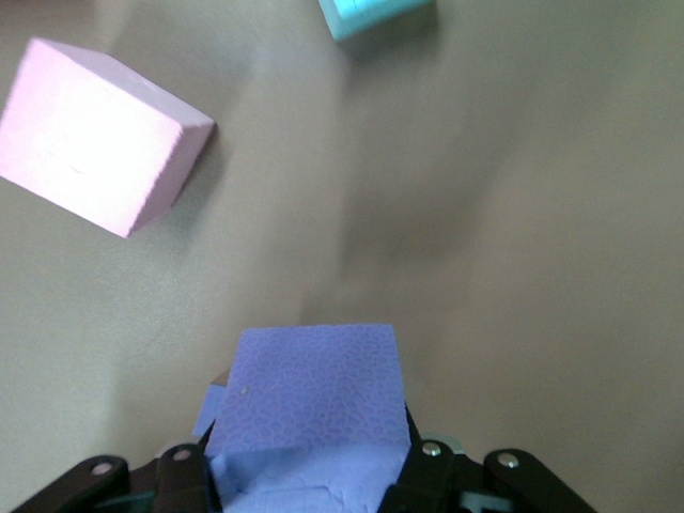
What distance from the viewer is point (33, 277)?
25.2cm

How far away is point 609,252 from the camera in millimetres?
272

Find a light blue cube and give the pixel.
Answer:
(373,13)

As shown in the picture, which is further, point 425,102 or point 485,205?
point 485,205

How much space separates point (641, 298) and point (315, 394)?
27.1cm

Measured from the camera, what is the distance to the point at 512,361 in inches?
11.71

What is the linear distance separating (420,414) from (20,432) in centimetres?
28.8

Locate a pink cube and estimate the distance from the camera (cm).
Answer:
(102, 134), 17.2 cm

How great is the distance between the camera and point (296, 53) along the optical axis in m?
0.219

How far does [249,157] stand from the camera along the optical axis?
23.6 centimetres

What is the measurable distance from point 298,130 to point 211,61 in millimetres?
58

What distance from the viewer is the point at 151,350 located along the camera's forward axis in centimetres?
27.5

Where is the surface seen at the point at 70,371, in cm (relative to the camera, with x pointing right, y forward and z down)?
(-18.6, 27.7, 7.7)

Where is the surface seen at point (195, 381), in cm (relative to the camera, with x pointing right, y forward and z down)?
(-10.4, 28.6, 8.5)

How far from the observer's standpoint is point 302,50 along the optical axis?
0.219m

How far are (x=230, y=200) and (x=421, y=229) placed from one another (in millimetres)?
117

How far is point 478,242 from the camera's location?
0.864 feet

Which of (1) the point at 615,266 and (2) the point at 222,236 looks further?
(1) the point at 615,266

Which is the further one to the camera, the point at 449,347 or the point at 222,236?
the point at 449,347
